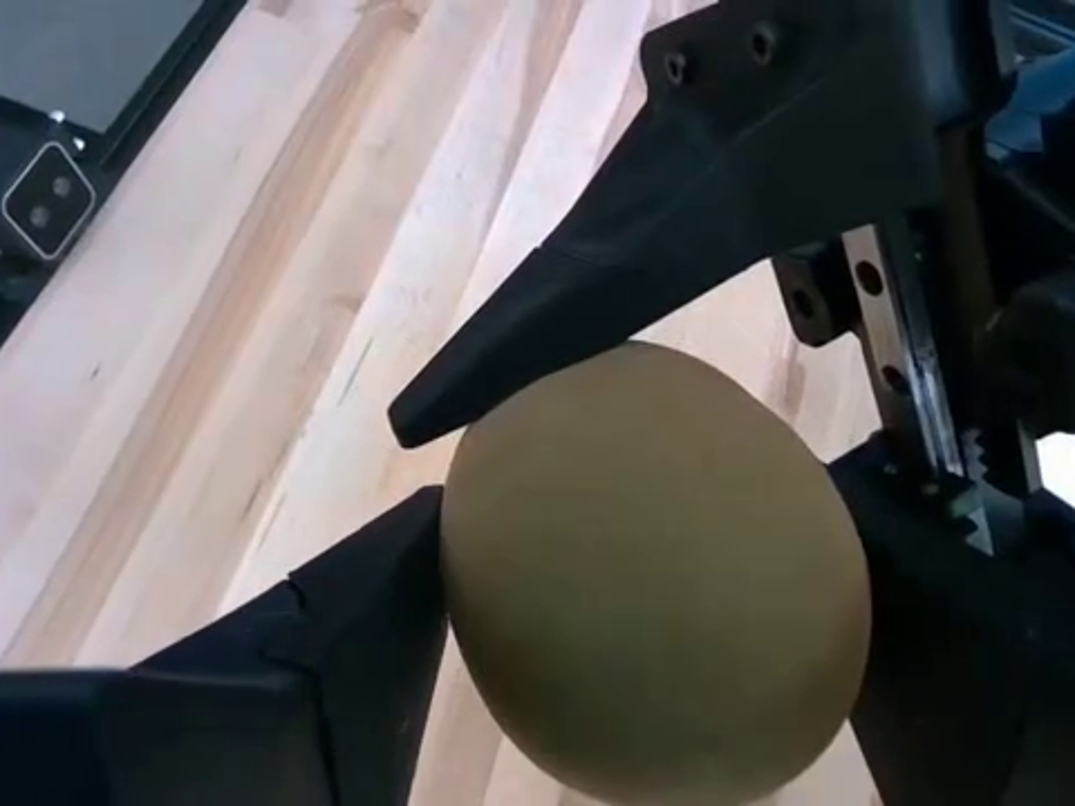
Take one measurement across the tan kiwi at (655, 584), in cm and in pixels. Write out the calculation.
Actual size ≈ 4.6 cm
Edge pixels: (469, 663), (845, 506)
Size in pixels = √((845 - 469)² + (663 - 506)²) = 407 px
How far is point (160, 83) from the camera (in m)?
0.40
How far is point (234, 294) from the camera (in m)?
0.37
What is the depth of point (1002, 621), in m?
0.07
